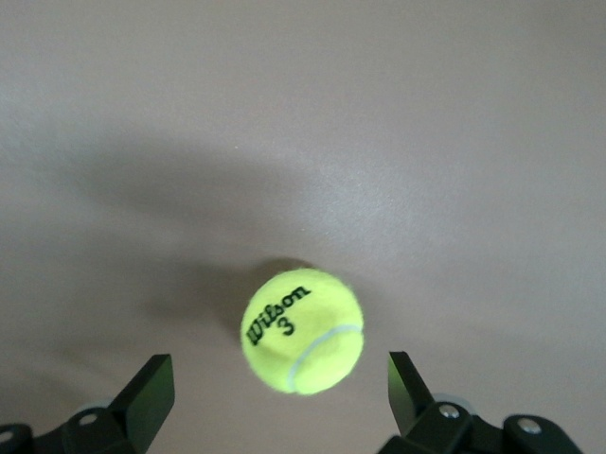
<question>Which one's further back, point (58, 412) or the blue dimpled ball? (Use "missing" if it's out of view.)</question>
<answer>missing</answer>
<question>Report the depth value at point (499, 193). Report lengths in cm.</question>
<answer>24.6 cm</answer>
<question>Could you check if point (220, 192) is closer to the camera than 60 cm? (yes/no)</question>
<answer>yes</answer>
